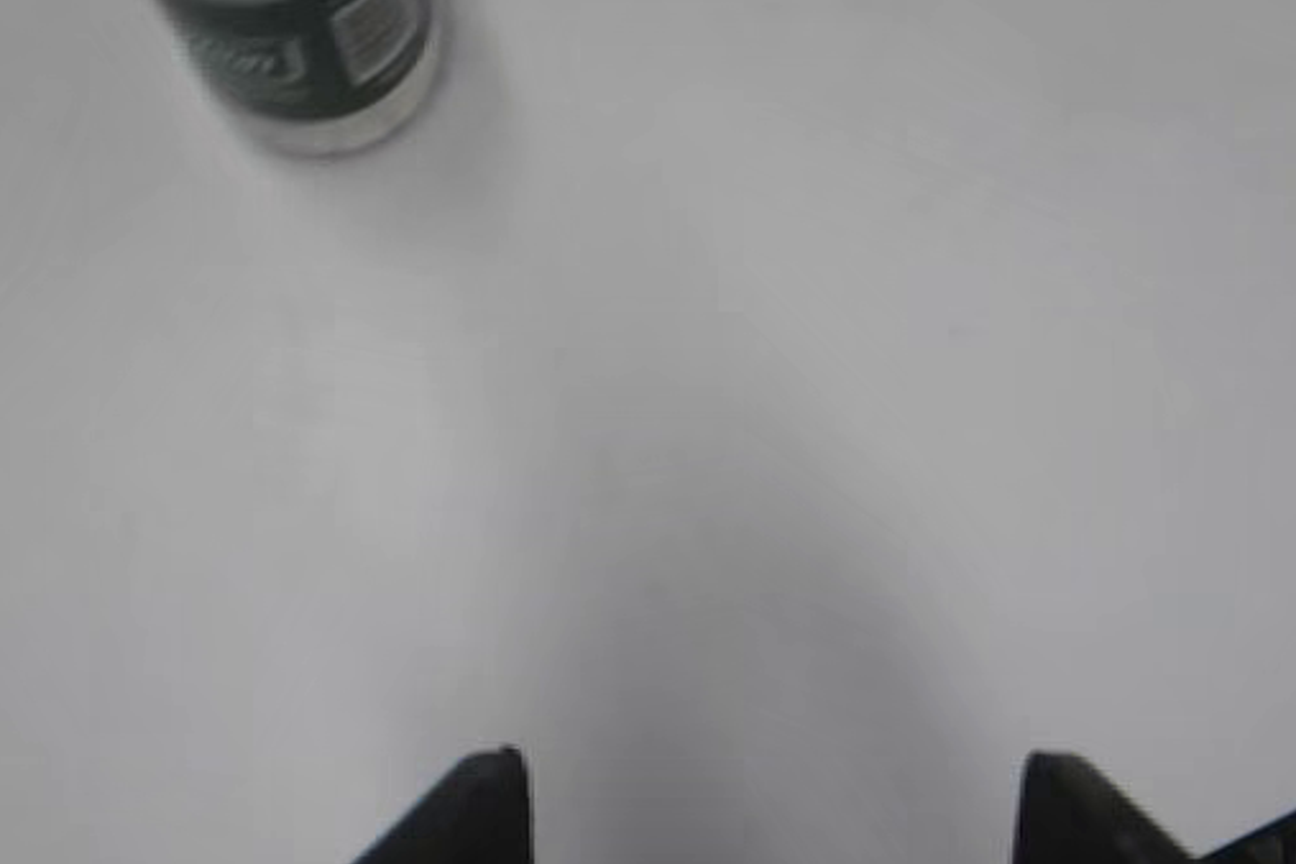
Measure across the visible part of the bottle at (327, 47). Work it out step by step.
True size ~ 5.6 cm
Edge pixels: (187, 47), (438, 47)
Apparent size = 438 - 187 = 251 px
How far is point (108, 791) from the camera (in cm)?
28.9
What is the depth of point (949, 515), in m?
0.32
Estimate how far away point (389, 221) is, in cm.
31.2
